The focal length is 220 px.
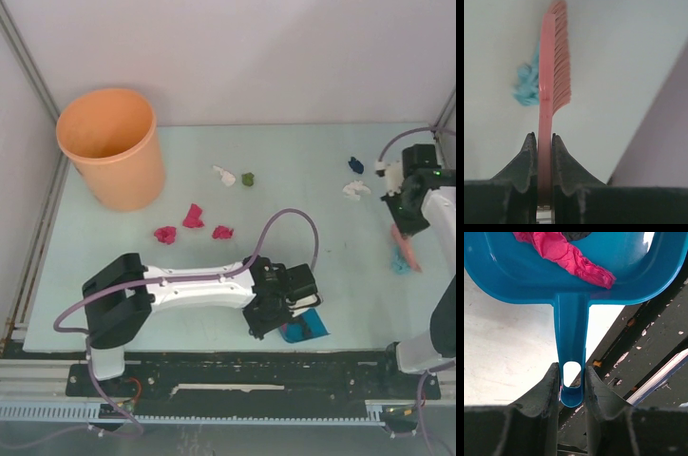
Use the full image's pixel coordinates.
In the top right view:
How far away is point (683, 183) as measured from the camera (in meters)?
0.339

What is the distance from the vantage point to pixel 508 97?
260mm

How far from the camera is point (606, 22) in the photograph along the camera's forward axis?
9.97 inches

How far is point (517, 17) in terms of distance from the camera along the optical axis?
0.709 ft

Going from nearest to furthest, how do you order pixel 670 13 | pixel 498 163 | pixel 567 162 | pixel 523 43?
pixel 567 162
pixel 523 43
pixel 670 13
pixel 498 163

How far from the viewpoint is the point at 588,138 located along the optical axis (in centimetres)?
34.6

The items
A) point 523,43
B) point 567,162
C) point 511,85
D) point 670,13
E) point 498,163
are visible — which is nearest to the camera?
point 567,162

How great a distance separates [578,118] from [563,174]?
234mm

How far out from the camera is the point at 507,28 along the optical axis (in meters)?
0.218

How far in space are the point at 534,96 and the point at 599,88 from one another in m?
0.090

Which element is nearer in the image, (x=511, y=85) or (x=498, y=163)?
(x=511, y=85)

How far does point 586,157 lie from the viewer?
37.1cm

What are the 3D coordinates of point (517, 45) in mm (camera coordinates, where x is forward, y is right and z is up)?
(231, -65, 72)

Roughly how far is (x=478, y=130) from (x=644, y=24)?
0.808ft

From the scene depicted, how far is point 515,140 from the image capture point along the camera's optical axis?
0.982 feet

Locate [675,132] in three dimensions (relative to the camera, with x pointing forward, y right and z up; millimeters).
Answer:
(357, 152, -31)

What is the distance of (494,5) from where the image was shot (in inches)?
7.97

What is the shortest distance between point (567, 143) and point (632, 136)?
11.6 cm

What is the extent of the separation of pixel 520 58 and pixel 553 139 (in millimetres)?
141

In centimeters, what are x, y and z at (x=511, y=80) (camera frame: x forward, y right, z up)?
(24.9, -7.7, 3.8)

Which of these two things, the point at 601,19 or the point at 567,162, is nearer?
the point at 567,162

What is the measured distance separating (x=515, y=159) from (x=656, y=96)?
11.62 inches

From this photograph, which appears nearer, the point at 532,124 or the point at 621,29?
the point at 621,29
